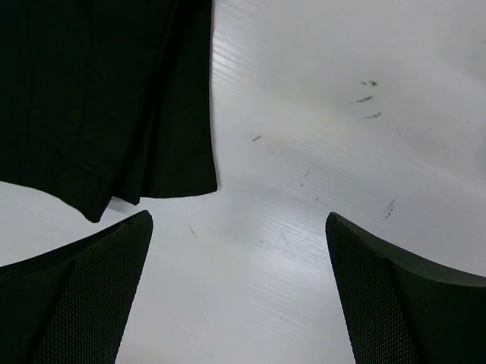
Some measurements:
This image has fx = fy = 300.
Query: Tool tip moves 5 centimetres along its heading. Still short of the fabric located at (105, 79) afterwards? True or false?
Result: True
Query: left or right of the gripper, the fabric located at (105, 79)?
Result: Going by the photo, left.
